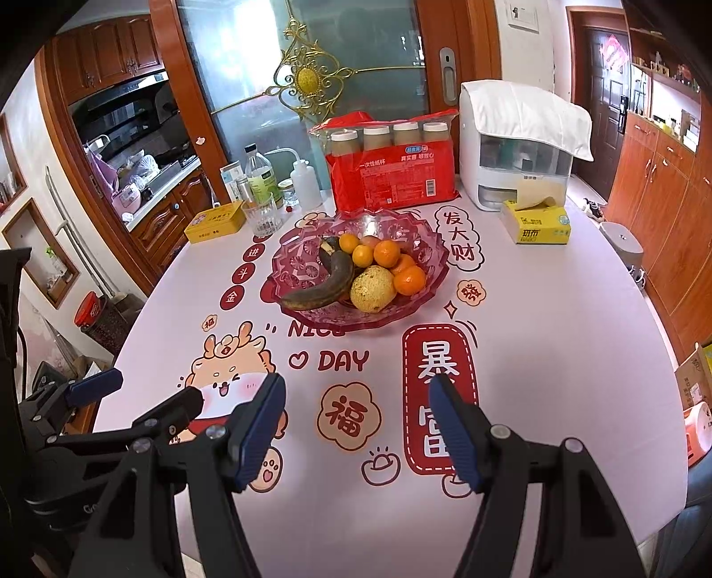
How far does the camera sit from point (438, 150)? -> ~49.6 cm
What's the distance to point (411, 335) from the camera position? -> ~38.3 cm
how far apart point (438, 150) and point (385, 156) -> ~11.9 cm
